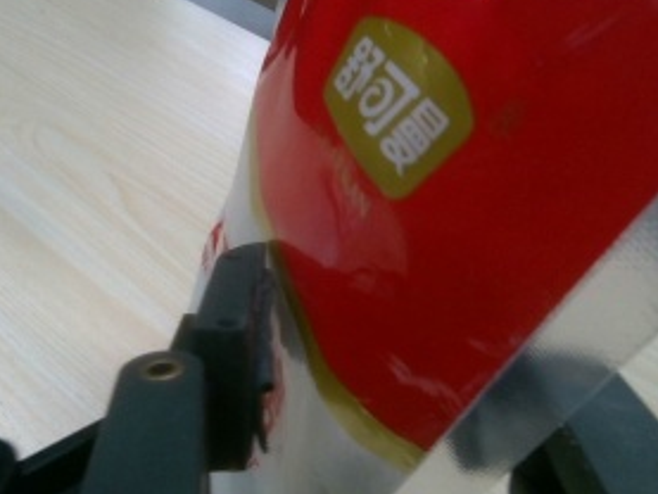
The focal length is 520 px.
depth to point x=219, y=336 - 7.3cm.
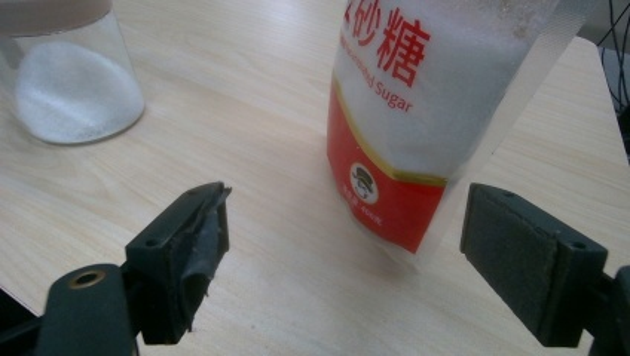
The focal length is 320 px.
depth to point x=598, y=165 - 25.5cm.
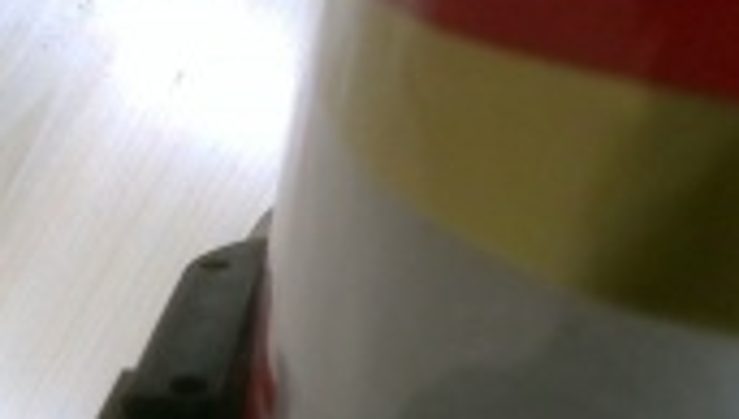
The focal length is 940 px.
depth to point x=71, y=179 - 29.7cm.
